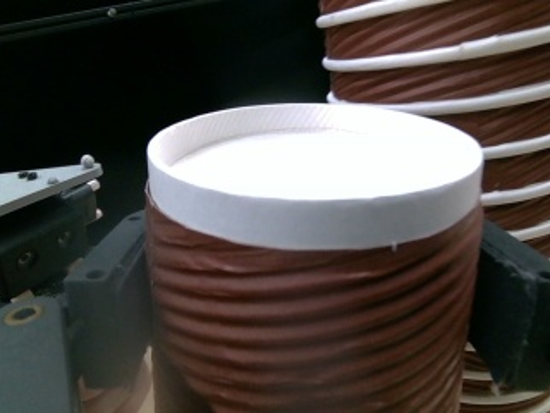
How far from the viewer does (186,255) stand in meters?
0.062

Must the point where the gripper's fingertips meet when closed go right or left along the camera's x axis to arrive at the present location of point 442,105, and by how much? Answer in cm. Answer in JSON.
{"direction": "right", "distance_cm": 3.7}

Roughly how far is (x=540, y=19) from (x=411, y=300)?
8.5 centimetres

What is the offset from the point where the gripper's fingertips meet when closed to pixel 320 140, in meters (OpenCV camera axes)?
(0.004, -0.021, -0.028)

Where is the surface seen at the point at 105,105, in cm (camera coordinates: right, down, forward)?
(-50.3, -29.9, 109.2)

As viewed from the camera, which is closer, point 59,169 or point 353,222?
point 353,222

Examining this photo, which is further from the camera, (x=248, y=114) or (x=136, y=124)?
(x=136, y=124)

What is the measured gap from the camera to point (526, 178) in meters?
0.109

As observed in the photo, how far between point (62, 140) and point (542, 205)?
1.191m

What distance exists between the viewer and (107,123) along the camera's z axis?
1.107 metres

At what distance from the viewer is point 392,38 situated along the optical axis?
0.109m

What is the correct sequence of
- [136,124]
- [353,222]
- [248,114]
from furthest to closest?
[136,124]
[248,114]
[353,222]

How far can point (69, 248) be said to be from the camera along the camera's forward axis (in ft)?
0.594

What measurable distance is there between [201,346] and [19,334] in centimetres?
2.9

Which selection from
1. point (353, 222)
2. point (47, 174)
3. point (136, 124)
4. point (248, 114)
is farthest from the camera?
point (136, 124)

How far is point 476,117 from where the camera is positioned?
0.341 ft

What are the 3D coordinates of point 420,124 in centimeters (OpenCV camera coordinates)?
(3.2, -1.8, 8.3)

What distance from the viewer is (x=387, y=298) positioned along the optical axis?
2.35 inches

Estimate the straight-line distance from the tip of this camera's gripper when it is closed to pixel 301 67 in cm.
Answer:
137.9

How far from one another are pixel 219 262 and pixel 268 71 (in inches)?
53.33

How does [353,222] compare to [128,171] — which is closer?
[353,222]

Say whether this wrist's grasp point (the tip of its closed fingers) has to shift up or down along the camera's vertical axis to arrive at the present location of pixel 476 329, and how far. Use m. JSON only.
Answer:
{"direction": "down", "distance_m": 0.020}

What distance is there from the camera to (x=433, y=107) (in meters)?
0.096

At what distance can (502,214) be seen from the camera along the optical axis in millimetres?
114

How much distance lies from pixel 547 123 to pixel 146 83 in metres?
1.181

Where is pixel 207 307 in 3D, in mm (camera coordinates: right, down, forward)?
(-11, 17, 62)
